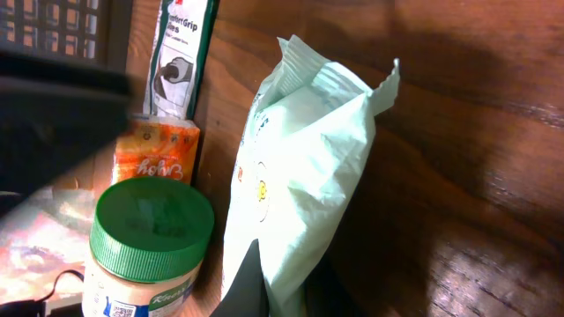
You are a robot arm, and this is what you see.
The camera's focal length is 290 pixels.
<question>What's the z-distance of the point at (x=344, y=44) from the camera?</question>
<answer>Roughly 104 millimetres from the viewpoint.</answer>
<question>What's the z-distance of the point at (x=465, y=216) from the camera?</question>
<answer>Roughly 71 millimetres from the viewpoint.</answer>
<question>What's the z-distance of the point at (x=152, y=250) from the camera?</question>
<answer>Roughly 145 millimetres from the viewpoint.</answer>
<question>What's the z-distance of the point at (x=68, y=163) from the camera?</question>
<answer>Roughly 122 millimetres from the viewpoint.</answer>
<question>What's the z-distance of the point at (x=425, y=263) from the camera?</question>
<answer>Roughly 78 millimetres from the viewpoint.</answer>
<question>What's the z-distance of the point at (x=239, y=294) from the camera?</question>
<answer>Roughly 62 millimetres from the viewpoint.</answer>
